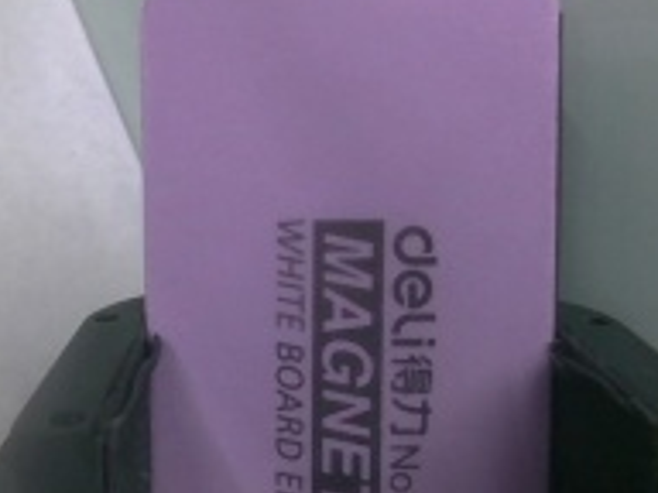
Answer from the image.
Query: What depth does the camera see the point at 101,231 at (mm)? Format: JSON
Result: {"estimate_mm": 168}
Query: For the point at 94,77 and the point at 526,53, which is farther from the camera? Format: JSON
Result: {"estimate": "point at 94,77"}
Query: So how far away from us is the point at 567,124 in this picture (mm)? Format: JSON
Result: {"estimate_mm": 96}
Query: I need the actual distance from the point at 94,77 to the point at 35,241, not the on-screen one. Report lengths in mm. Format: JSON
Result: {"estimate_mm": 53}
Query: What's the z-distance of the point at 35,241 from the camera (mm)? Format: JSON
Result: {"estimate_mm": 161}
